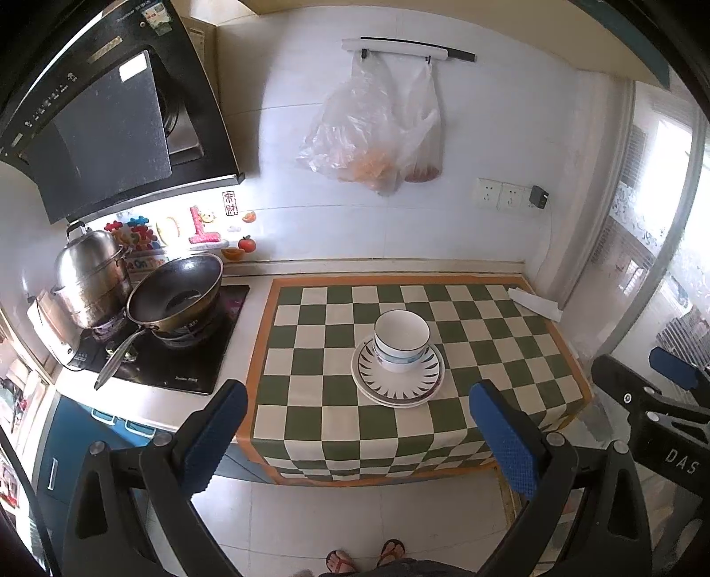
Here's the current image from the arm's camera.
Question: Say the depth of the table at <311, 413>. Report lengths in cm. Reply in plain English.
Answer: Measured from the camera, the table at <311, 413> is 51.8 cm away.

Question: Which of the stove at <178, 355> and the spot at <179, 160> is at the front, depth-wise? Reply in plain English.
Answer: Between the stove at <178, 355> and the spot at <179, 160>, the one that comes first in depth is the spot at <179, 160>.

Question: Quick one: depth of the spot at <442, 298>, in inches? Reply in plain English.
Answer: Looking through the camera, the spot at <442, 298> is about 31.1 in away.

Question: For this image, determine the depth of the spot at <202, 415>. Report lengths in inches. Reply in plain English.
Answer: In this image, the depth of the spot at <202, 415> is roughly 3.2 in.

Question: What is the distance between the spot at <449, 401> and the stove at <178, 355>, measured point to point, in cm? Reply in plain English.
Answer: The actual distance between the spot at <449, 401> and the stove at <178, 355> is close to 67.8 cm.

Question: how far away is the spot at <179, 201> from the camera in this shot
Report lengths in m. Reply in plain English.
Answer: The range from the camera to the spot at <179, 201> is 0.669 m.

